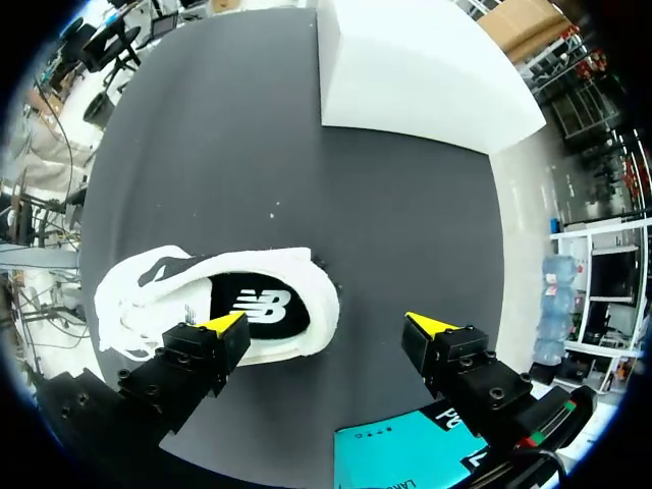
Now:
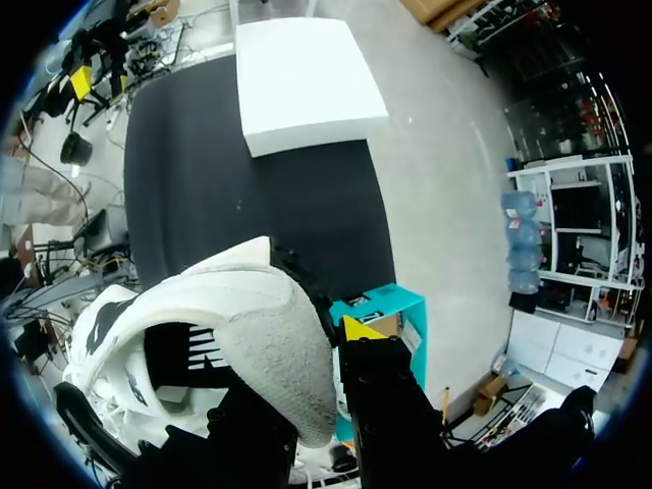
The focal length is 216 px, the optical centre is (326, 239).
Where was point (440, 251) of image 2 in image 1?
hidden
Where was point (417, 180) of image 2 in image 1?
hidden
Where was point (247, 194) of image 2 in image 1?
[296, 191]
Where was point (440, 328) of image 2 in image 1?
hidden
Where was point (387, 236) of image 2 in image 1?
[500, 313]
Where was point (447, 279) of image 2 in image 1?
hidden
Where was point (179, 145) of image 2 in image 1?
[195, 86]
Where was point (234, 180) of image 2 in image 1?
[276, 158]
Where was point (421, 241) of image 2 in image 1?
hidden
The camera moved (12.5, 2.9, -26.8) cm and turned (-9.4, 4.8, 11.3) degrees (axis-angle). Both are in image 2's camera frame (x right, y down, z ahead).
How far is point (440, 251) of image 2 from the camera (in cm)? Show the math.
In image 1: hidden, so can't triangulate
Depth ≈ 152.9 cm
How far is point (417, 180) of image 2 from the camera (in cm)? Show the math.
In image 1: hidden, so can't triangulate
Depth ≈ 145.2 cm
